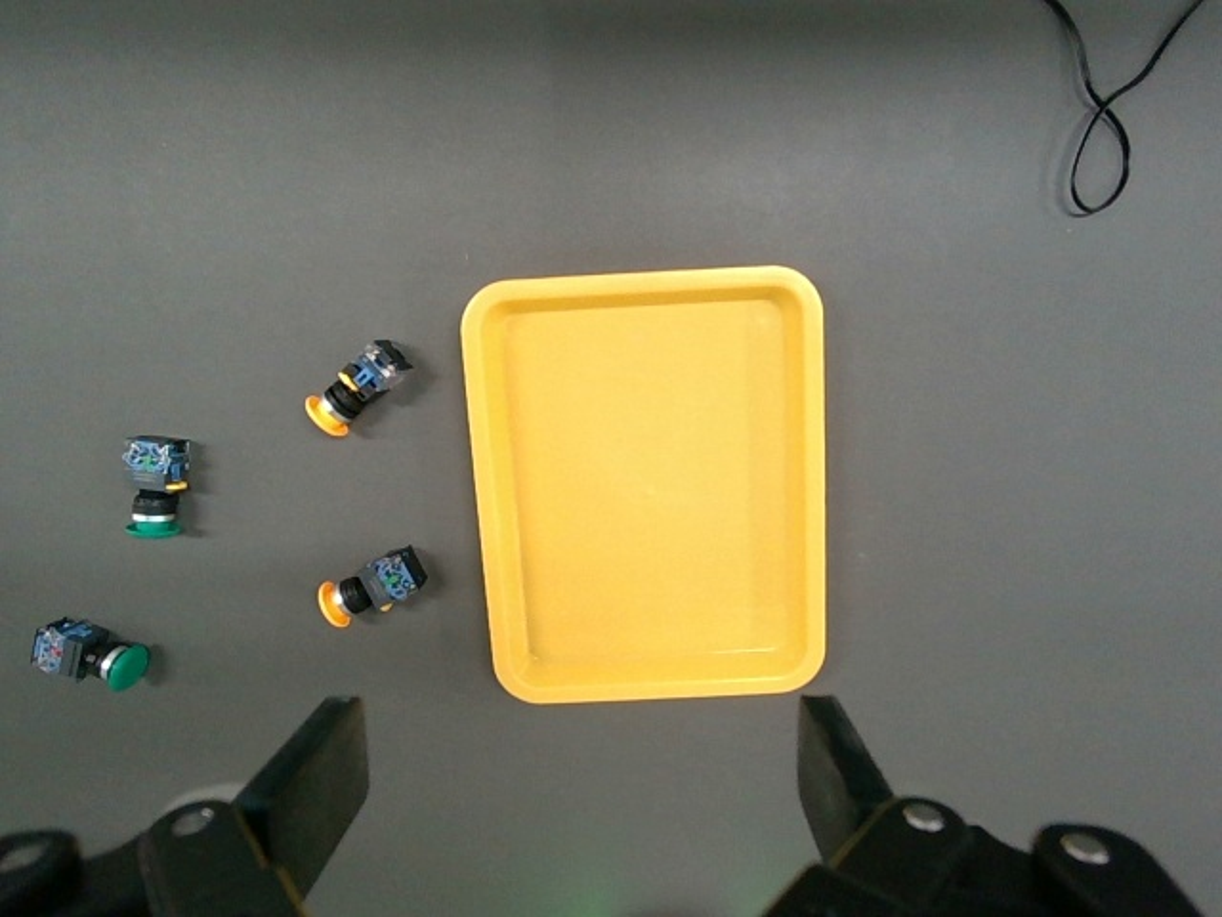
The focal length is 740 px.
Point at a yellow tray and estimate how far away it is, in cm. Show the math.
Position in the image: (646, 405)
Opposite edges: (639, 274), (658, 696)
Apparent size = sqrt((658 - 639)^2 + (696 - 274)^2) = 422 px
True size: about 33.0 cm
Depth = focal length * true size / apparent size = 740 * 33.0 / 422 = 57.9 cm
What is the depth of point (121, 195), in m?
0.560
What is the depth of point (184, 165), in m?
0.555
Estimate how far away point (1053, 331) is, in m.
0.563
